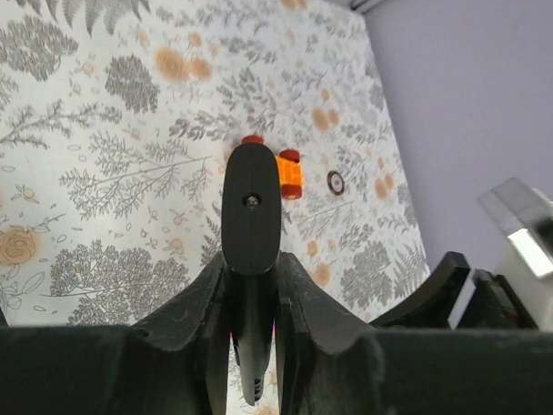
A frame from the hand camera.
### I'd like the distance from the camera to the point at (64, 405). In cm, please. Just the number.
2.9

### Depth reading at the point at (333, 62)? In cm, please. Just the number.
68.8

### Need depth of the point at (150, 10) from the camera. In cm, please. Just the number.
43.1

### Using depth, how far is the point at (525, 308) from the point at (211, 379)? In cm, please. Just the number.
19.9

### Which is closer to the camera if you compare the point at (211, 379) and the point at (417, 183)?
point at (211, 379)

### Which is more close to camera, the point at (525, 308) or the point at (211, 216)?
point at (525, 308)

### What's the straight distance from the point at (417, 183) over to the point at (211, 216)? In cm, please. Just the number.
52.5

